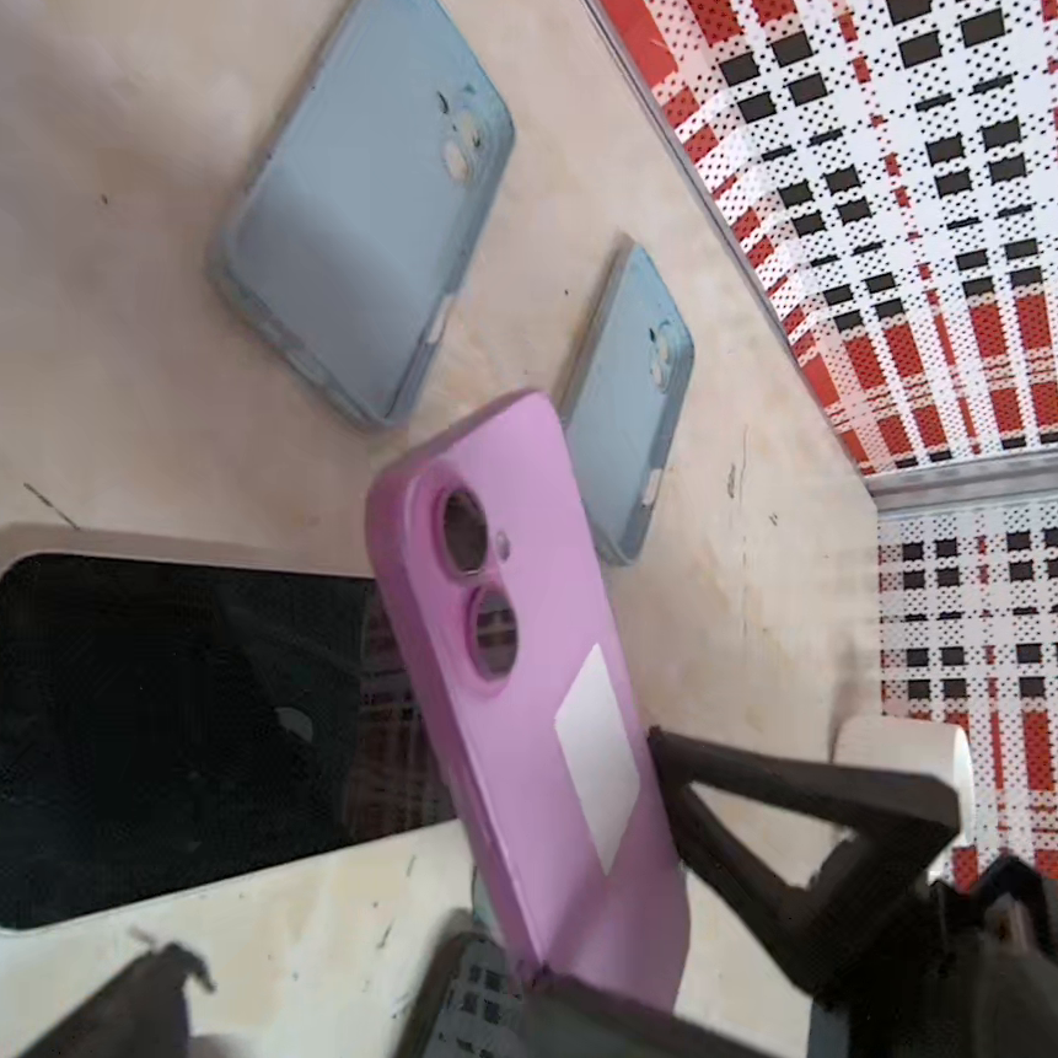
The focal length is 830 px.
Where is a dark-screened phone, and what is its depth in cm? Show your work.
Position in the image: (151, 718)
Edges: (125, 547), (214, 882)
Span in pixels = sqrt((214 - 125)**2 + (882 - 547)**2) = 347 px
Physical span ~ 7.5 cm
Distance from the camera = focal length * physical span / span in pixels = 830 * 7.5 / 347 = 17.9 cm
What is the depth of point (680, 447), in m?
0.459
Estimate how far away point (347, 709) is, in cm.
23.0
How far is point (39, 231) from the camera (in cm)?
18.2
